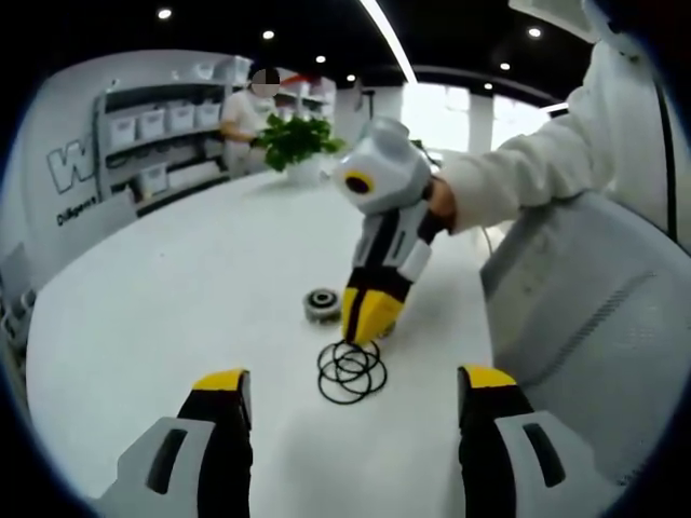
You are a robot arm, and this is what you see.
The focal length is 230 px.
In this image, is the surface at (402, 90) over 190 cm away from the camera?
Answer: yes
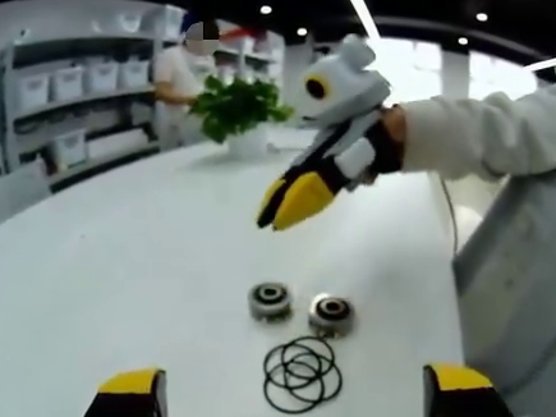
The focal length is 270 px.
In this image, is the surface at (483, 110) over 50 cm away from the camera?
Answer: no
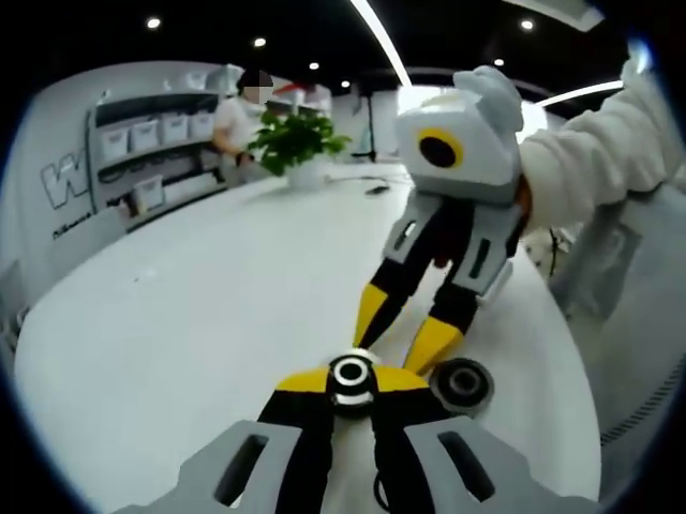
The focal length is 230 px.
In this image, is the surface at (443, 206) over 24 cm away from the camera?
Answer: no
